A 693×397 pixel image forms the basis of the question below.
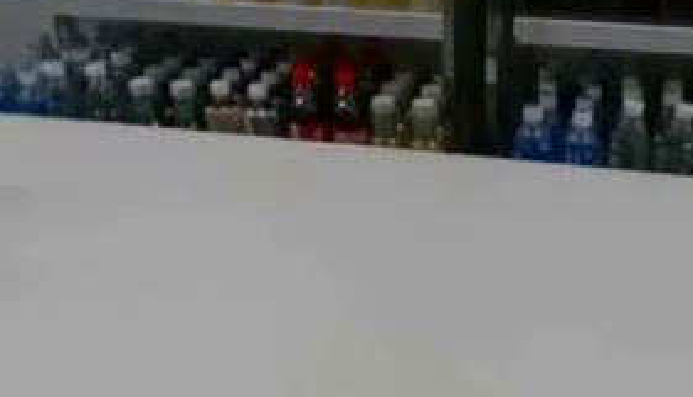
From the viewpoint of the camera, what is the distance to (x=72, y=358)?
0.430m

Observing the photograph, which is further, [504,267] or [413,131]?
[413,131]

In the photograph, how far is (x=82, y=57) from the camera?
164.9cm

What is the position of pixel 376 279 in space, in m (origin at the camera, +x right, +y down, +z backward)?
(0.018, 0.046, -0.471)

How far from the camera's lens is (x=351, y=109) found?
4.636ft

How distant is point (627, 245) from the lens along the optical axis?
18.99 inches

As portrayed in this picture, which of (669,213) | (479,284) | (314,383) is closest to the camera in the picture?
(314,383)

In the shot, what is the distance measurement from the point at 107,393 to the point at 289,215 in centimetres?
18.3

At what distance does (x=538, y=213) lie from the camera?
1.741 feet

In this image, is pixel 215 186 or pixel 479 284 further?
pixel 215 186

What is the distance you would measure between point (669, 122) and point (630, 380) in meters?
0.992

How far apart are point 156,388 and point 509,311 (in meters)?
0.178

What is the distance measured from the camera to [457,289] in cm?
45.5

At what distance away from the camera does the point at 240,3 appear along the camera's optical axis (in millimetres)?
1396

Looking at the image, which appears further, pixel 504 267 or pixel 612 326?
pixel 504 267

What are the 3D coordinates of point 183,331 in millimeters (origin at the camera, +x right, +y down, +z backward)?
(-81, 69, -441)

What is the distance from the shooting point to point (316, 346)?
0.419 meters

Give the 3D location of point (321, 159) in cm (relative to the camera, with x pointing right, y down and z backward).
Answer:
(-1.5, -2.8, -63.1)

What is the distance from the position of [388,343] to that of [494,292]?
7.3cm

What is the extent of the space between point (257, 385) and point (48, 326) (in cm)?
12.8

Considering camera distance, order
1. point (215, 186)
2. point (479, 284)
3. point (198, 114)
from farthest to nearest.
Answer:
point (198, 114) → point (215, 186) → point (479, 284)

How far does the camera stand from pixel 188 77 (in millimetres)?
1579

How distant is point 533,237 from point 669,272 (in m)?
0.088
